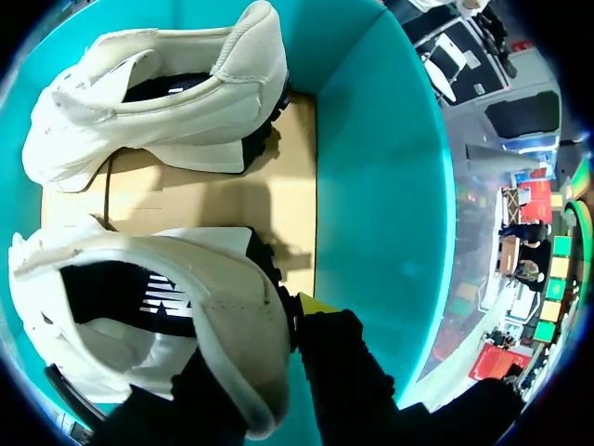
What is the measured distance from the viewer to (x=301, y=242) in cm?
18.5

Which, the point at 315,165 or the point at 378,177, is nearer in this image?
the point at 378,177

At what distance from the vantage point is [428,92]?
0.204 feet

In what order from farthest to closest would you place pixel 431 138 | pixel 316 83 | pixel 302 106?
pixel 302 106 → pixel 316 83 → pixel 431 138

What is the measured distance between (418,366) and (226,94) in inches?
6.41

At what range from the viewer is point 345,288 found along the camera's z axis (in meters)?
0.136

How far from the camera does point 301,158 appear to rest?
0.603ft

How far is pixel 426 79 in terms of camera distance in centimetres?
6.2

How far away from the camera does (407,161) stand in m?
0.083

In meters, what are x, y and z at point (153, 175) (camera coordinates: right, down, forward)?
(-0.123, -0.042, 0.143)

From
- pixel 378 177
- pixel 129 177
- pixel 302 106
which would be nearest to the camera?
pixel 378 177

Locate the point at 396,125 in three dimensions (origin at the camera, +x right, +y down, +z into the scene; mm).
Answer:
(58, -53, 87)

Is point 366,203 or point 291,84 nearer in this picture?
point 366,203

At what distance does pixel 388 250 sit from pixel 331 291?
7.5 cm

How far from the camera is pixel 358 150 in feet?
0.405

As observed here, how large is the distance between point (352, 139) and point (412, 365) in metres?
0.149

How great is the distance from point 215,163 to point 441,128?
0.152 metres

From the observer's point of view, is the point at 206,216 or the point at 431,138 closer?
the point at 431,138

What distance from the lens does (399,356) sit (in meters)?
0.076

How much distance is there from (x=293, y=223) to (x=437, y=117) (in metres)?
0.146

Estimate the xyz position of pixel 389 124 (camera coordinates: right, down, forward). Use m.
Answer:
(0.057, -0.056, 0.092)

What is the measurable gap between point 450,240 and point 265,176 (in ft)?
0.497

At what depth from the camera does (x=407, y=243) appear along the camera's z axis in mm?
84
